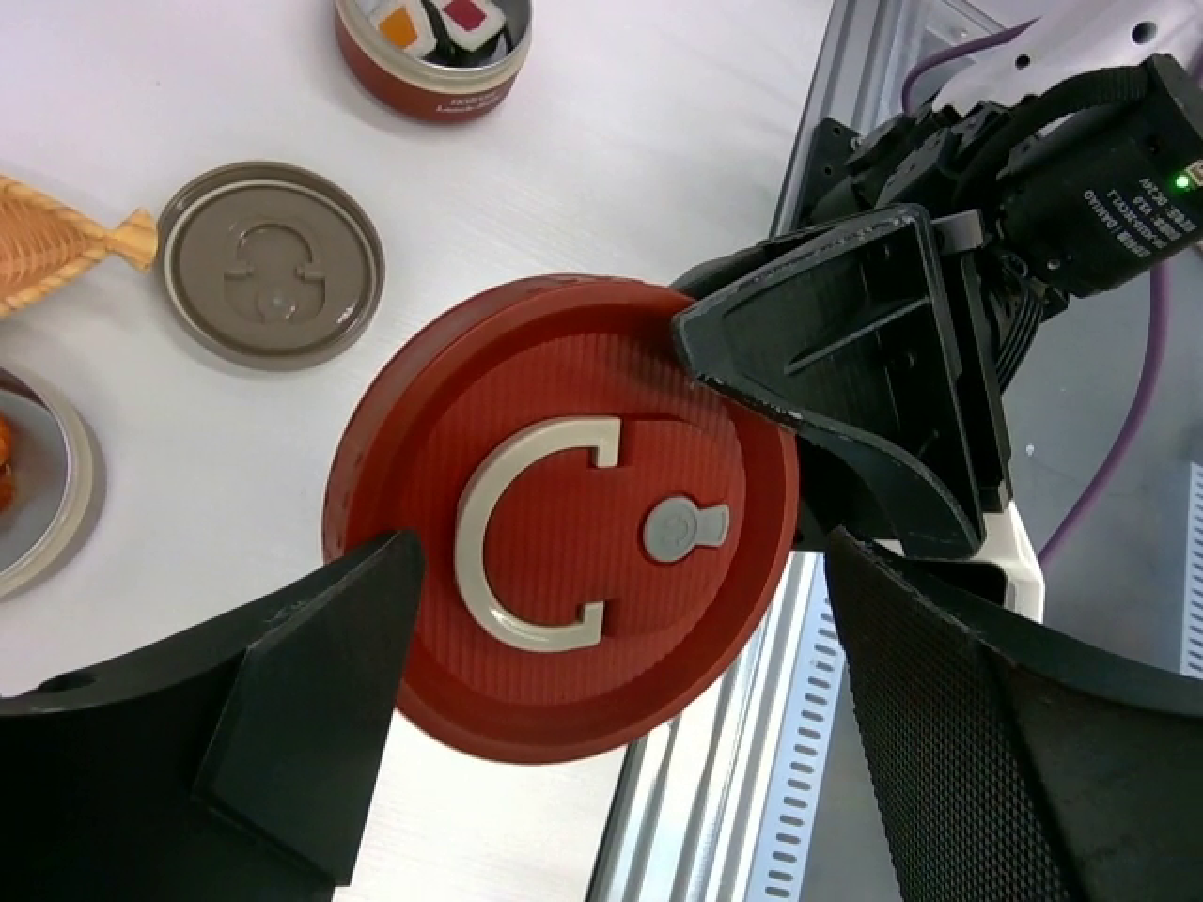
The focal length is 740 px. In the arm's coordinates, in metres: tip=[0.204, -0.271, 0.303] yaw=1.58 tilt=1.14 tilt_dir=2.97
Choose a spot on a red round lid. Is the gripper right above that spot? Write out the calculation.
Red round lid: pixel (598, 508)
Where the gripper would land: (578, 558)
Gap right in the image ≈ 0.003 m
Gap up in the image ≈ 0.012 m
Image right, in the arm's axes = (cos(yaw), sin(yaw)) = (cos(1.58), sin(1.58)) = (-0.009, 1.000)
Image up, in the arm's axes = (-sin(yaw), cos(yaw)) = (-1.000, -0.009)
Move = gap right · image right + gap up · image up = 0.003 · (-0.009, 1.000) + 0.012 · (-1.000, -0.009) = (-0.012, 0.003) m
Goal = tip + move = (0.204, -0.271) + (-0.012, 0.003) = (0.192, -0.268) m
Distance to move = √((-0.012)² + 0.003²) = 0.012 m
Lined up (within 0.02 m)? 0.012 < 0.02, so yes
